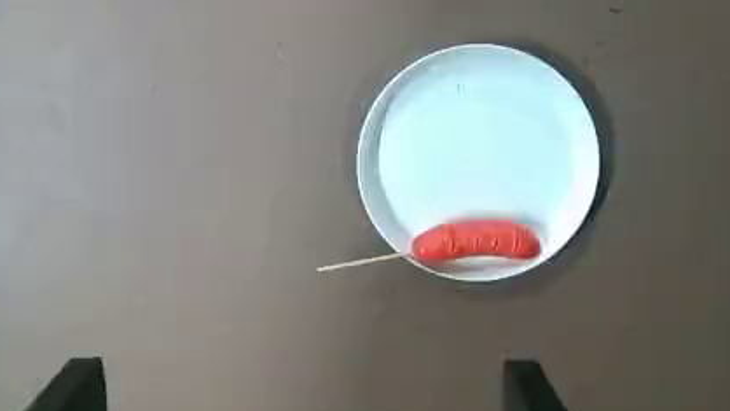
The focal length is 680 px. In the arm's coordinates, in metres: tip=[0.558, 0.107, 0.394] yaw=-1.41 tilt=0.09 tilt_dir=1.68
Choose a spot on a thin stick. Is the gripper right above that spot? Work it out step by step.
Thin stick: pixel (392, 256)
Spot straight below the gripper: (378, 144)
Gap right in the image ≈ 0.011 m
Gap up in the image ≈ -0.092 m
Image right, in the arm's axes = (cos(yaw), sin(yaw)) = (cos(-1.41), sin(-1.41)) = (0.160, -0.987)
Image up, in the arm's axes = (-sin(yaw), cos(yaw)) = (0.987, 0.160)
Move = gap right × image right + gap up × image up = 0.011 × (0.160, -0.987) + (-0.092) × (0.987, 0.160) = (-0.089, -0.026) m
Target = tip + move = (0.558, 0.107) + (-0.089, -0.026) = (0.469, 0.081) m
Length of the move = √((-0.089)² + (-0.026)²) = 0.093 m
Lined up (within 0.02 m)? 0.093 ≥ 0.02, so no
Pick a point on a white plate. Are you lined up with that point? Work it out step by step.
White plate: pixel (477, 133)
Spot straight below the gripper: (378, 144)
Gap right in the image ≈ 0.077 m
Gap up in the image ≈ 0.008 m
Image right, in the arm's axes = (cos(yaw), sin(yaw)) = (cos(-1.41), sin(-1.41)) = (0.160, -0.987)
Image up, in the arm's axes = (-sin(yaw), cos(yaw)) = (0.987, 0.160)
Move = gap right × image right + gap up × image up = 0.077 × (0.160, -0.987) + 0.008 × (0.987, 0.160) = (0.020, -0.075) m
Target = tip + move = (0.558, 0.107) + (0.020, -0.075) = (0.578, 0.032) m
Length of the move = √(0.020² + (-0.075)²) = 0.078 m
Lined up (within 0.02 m)? 0.078 ≥ 0.02, so no
